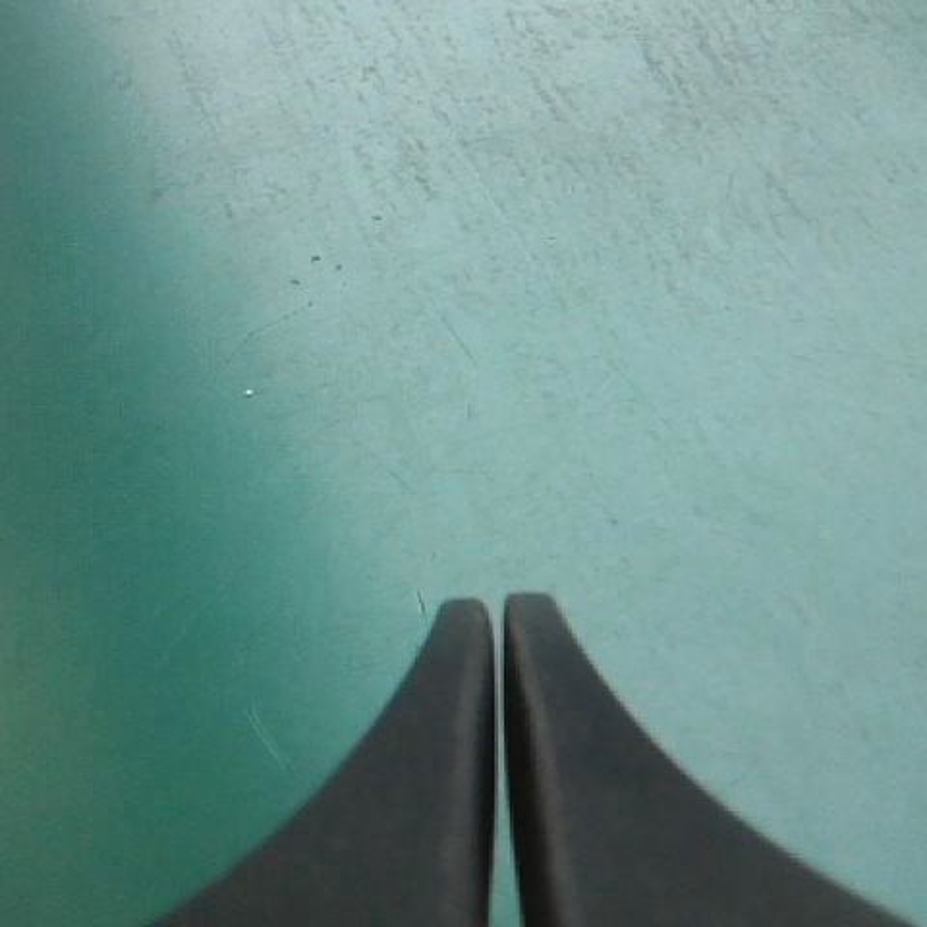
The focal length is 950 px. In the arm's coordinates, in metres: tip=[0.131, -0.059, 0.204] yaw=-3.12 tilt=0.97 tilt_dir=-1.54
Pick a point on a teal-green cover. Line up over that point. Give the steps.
Teal-green cover: pixel (649, 290)
Going straight down, the gripper lands at: (513, 874)
Error right in the picture ≈ 0.057 m
Error up in the picture ≈ 0.190 m
Picture right, in the arm's axes = (cos(yaw), sin(yaw)) = (cos(-3.12), sin(-3.12)) = (-1.000, -0.022)
Picture up, in the arm's axes = (-sin(yaw), cos(yaw)) = (0.022, -1.000)
Move = error right × picture right + error up × picture up = 0.057 × (-1.000, -0.022) + 0.190 × (0.022, -1.000) = (-0.053, -0.191) m
Goal = tip + move = (0.131, -0.059) + (-0.053, -0.191) = (0.078, -0.250) m
Length of the move = √((-0.053)² + (-0.191)²) = 0.198 m
Lined up before the move (within 0.02 m)? 0.198 ≥ 0.02, so no
